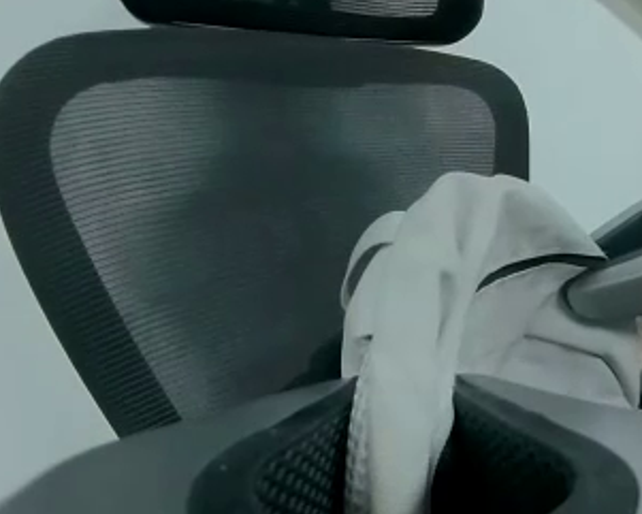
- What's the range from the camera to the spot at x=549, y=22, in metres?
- 0.449 m
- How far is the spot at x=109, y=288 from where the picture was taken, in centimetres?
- 24.4 cm
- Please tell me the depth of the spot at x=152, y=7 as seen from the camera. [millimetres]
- 199 mm
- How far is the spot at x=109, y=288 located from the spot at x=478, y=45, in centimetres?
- 57.7 cm
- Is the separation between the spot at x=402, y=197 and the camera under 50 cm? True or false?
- True
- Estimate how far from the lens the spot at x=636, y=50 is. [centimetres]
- 60.7 cm
